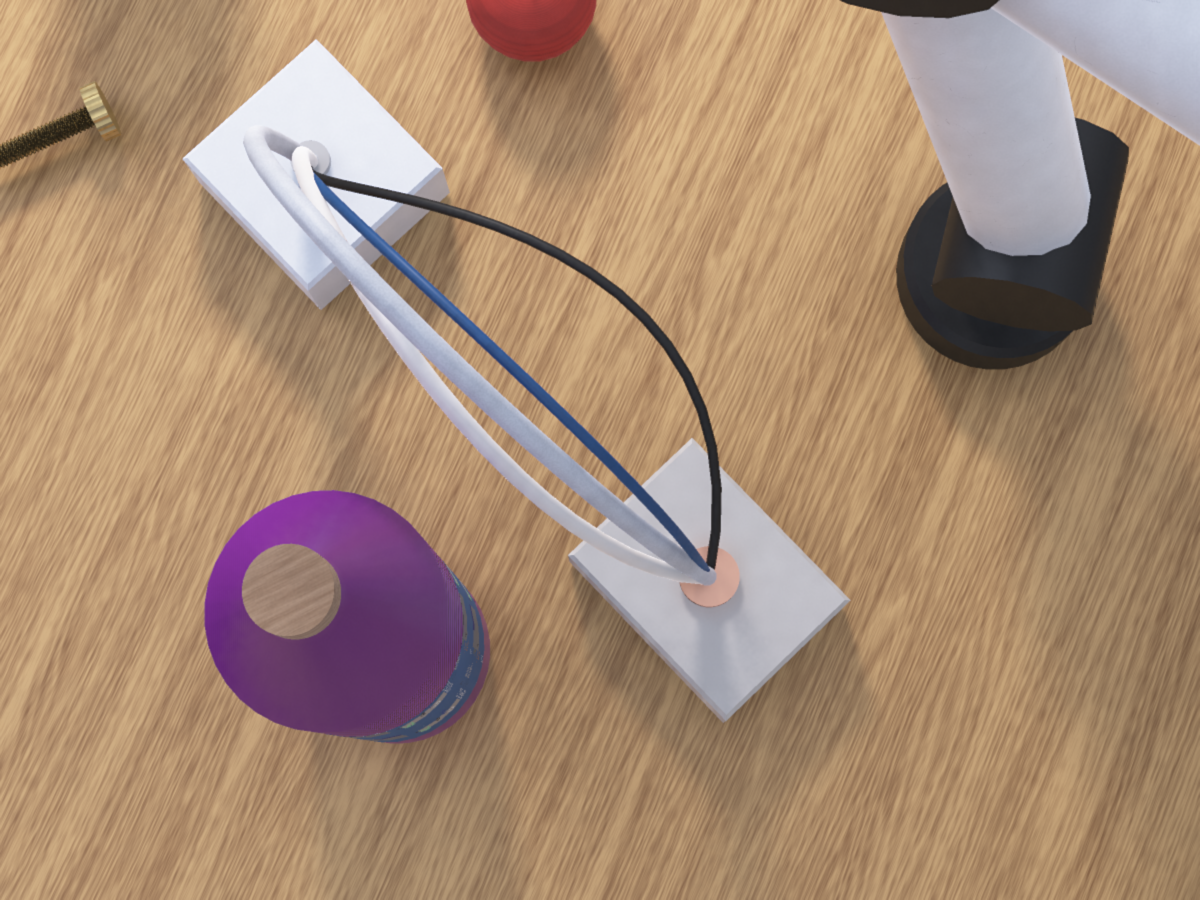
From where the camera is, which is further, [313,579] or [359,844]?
[359,844]

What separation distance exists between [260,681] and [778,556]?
305 millimetres

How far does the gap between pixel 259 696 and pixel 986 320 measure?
0.410 metres

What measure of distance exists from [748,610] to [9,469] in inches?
14.39

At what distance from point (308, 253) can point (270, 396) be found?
7.8 centimetres

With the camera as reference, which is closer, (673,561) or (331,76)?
(673,561)

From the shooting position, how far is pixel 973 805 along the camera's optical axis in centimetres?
93.3

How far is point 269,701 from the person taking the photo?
0.702m

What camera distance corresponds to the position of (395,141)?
3.101 feet

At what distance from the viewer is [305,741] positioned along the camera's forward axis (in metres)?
0.942

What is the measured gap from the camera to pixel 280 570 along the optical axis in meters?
0.643

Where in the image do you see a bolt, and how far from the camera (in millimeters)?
(64, 127), 976 millimeters

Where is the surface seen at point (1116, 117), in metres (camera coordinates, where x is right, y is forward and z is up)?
(0.257, 0.987, 0.166)

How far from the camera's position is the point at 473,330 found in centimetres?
73.0

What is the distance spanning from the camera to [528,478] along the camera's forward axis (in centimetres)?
78.5

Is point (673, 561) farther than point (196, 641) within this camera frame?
No

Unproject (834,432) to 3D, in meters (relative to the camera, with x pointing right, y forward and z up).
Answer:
(0.114, 0.963, 0.009)

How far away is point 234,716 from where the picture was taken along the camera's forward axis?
945 millimetres
